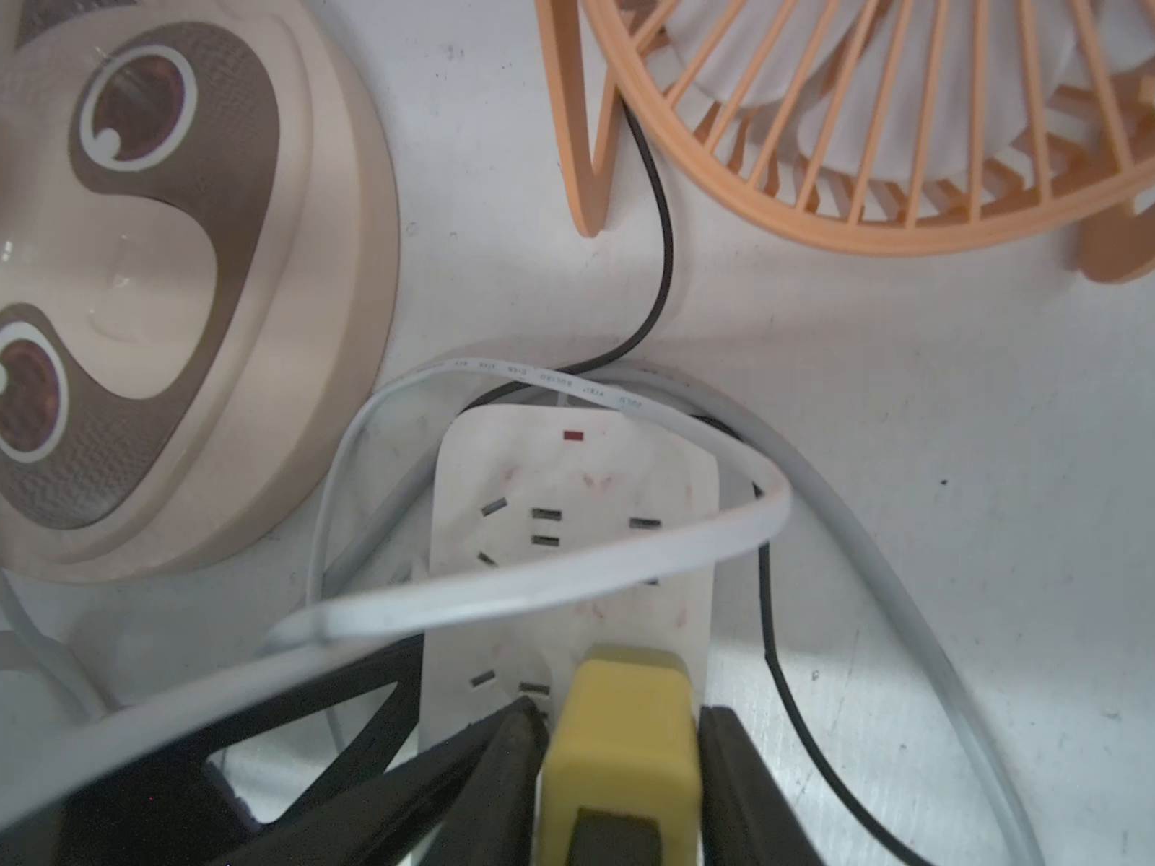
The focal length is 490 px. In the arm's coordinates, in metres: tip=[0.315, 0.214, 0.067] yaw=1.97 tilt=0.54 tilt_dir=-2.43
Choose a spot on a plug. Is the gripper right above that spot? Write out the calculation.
Plug: pixel (617, 750)
Going straight down, the gripper lands at: (581, 722)
Gap right in the picture ≈ 0.008 m
Gap up in the picture ≈ 0.005 m, ignoring height (the point only appears below the landing spot because of the viewpoint)
Picture right, in the arm's axes = (cos(yaw), sin(yaw)) = (cos(1.97), sin(1.97)) = (-0.389, 0.921)
Picture up, in the arm's axes = (-sin(yaw), cos(yaw)) = (-0.921, -0.389)
Move = gap right × picture right + gap up × picture up = 0.008 × (-0.389, 0.921) + 0.005 × (-0.921, -0.389) = (-0.008, 0.005) m
Goal = tip + move = (0.315, 0.214) + (-0.008, 0.005) = (0.307, 0.219) m
Distance to move = √((-0.008)² + 0.005²) = 0.009 m
Lined up (within 0.02 m)? 0.009 < 0.02, so yes
